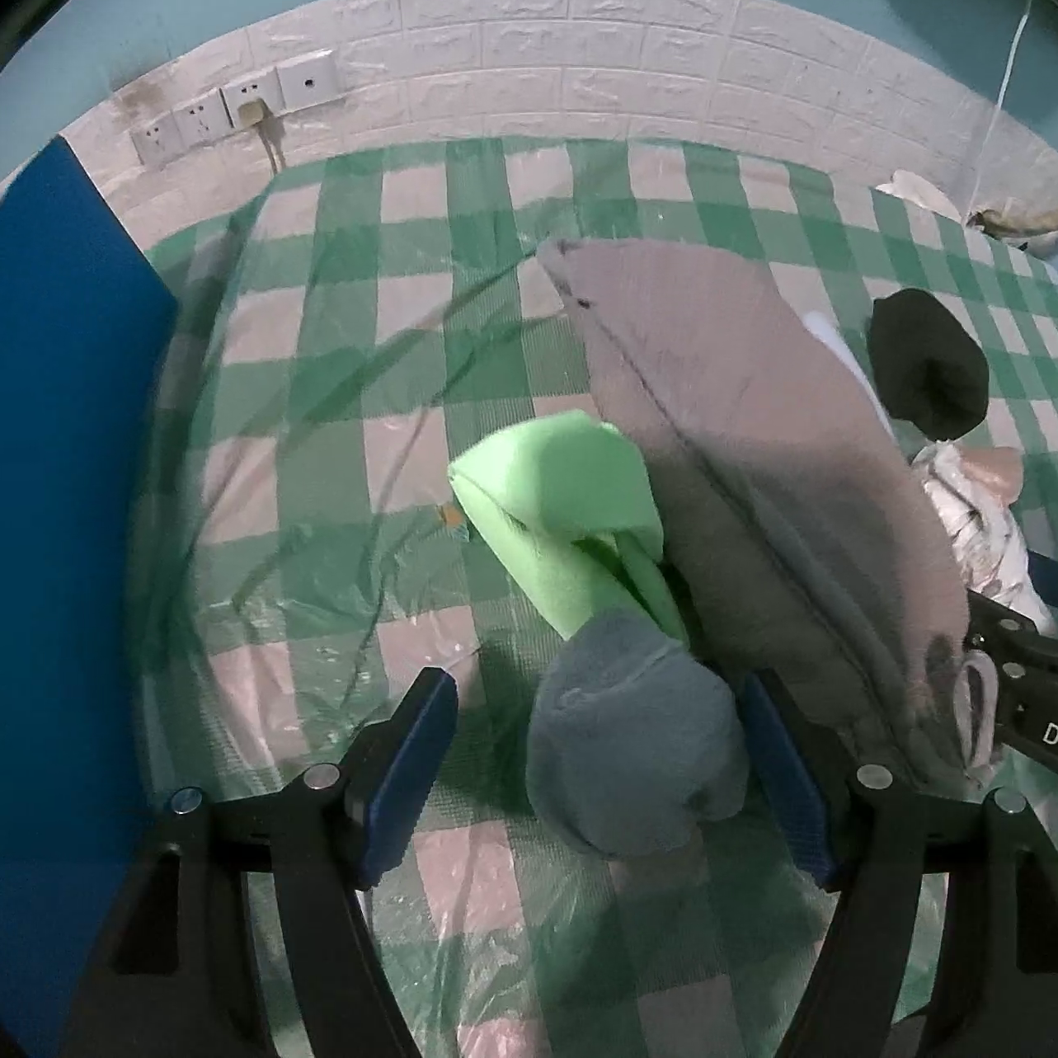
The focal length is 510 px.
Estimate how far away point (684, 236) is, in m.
0.20
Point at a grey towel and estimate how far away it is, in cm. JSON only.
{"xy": [632, 743], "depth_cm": 9.1}
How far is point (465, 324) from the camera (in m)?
0.17
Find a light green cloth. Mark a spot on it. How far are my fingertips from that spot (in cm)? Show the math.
Where the fingertips would meet: at (594, 674), depth ≈ 13.1 cm
Light green cloth: at (555, 494), depth ≈ 10.0 cm
Ahead = object depth − fingertip depth = 10.0 − 13.1 = -3.1 cm
Right of the fingertips ≈ -0.8 cm
Down from the fingertips ≈ -4.4 cm
Distance = √(ahead² + right² + down²) = √((-3.1)² + (-0.8)² + (-4.4)²) = 5.4 cm
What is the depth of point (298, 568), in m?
0.13
